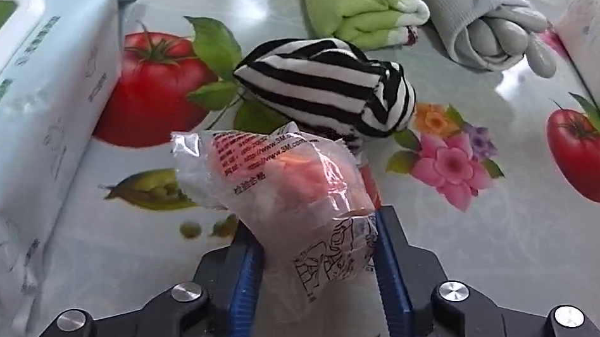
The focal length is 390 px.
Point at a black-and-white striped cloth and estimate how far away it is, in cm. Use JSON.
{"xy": [340, 93], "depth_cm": 14.3}
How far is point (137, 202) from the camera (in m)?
0.13
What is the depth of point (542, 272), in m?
0.14
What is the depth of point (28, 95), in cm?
8.6
